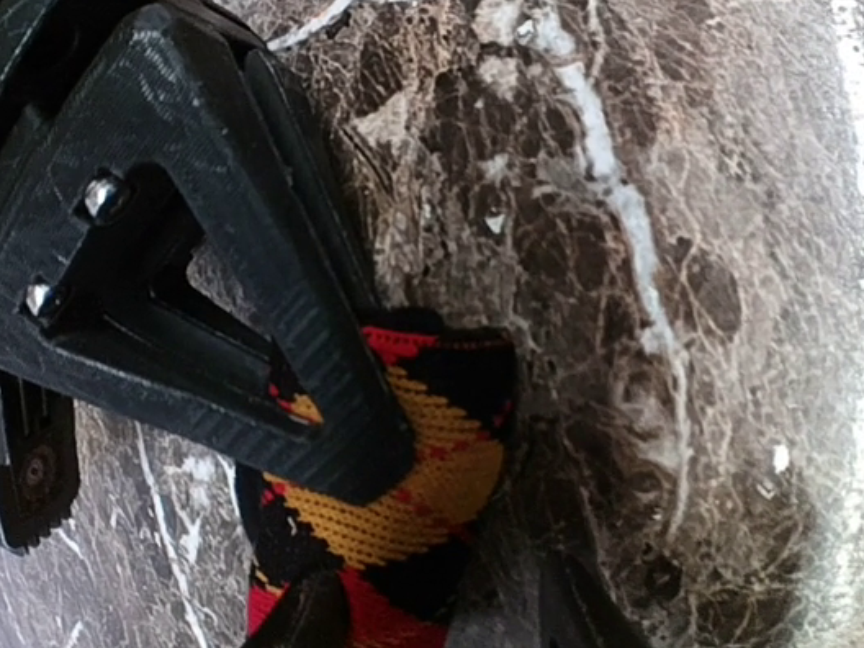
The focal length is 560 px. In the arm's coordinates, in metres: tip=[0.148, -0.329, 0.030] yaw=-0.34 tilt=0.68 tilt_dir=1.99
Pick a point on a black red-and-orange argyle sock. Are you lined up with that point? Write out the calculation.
Black red-and-orange argyle sock: pixel (400, 550)
Going straight down, the gripper lands at: (440, 580)
Offset right in the picture ≈ -0.004 m
Offset up in the picture ≈ 0.007 m
Picture right, in the arm's axes = (cos(yaw), sin(yaw)) = (cos(-0.34), sin(-0.34)) = (0.943, -0.333)
Picture up, in the arm's axes = (-sin(yaw), cos(yaw)) = (0.333, 0.943)
Move = offset right * picture right + offset up * picture up = -0.004 * (0.943, -0.333) + 0.007 * (0.333, 0.943) = (-0.001, 0.008) m
Goal = tip + move = (0.148, -0.329) + (-0.001, 0.008) = (0.147, -0.321) m
Length of the move = sqrt((-0.001)^2 + 0.008^2) = 0.008 m
Lined up (within 0.02 m)? 0.008 < 0.02, so yes
